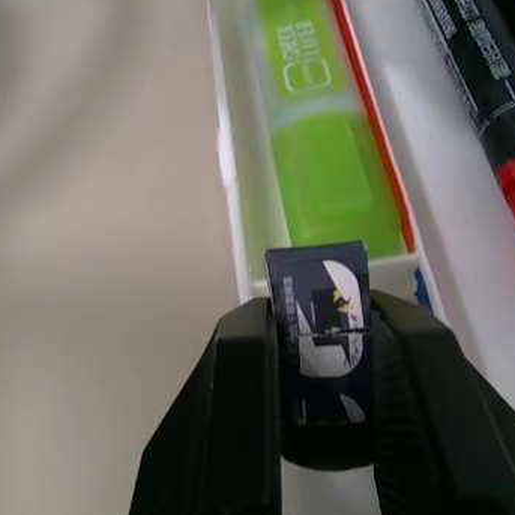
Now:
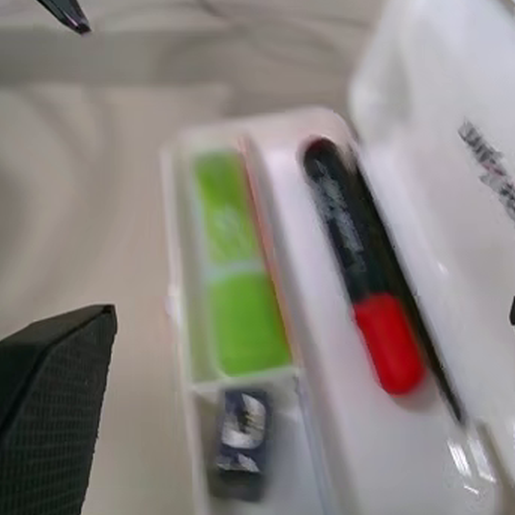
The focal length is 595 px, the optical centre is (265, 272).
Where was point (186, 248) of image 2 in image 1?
[240, 81]
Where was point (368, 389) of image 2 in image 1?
out of view
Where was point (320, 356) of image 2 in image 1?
[446, 238]
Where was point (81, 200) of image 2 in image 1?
[92, 23]
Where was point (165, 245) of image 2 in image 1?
[209, 79]
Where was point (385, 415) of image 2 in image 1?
out of view
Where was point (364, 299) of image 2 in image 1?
out of view
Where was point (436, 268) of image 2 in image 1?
out of view
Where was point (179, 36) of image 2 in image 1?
out of view
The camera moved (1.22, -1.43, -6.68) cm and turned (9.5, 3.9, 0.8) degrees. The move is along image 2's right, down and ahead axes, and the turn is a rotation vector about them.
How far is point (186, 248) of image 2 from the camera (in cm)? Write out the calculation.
Same point in image 1: (240, 81)
Lens distortion: small
With the camera's turn undone = (240, 81) rotated by (-9.5, -3.9, -0.8) degrees = (199, 185)
Parallax in y = 185 − 248 = -63 px
Pixels from centre = 185 − 272 = -87 px
Depth = (focal length × move down − pixels from centre × move ahead) ÷ parallax = (595 × (-1.43) − (-87) × (-6.68)) ÷ (-63) = (-850.85 − 581.16) ÷ (-63) = -1432.01 ÷ (-63) = 22.7 cm
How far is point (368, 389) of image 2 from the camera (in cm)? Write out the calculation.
Same point in image 1: out of view, so can't triangulate
Depth ≈ 18.9 cm
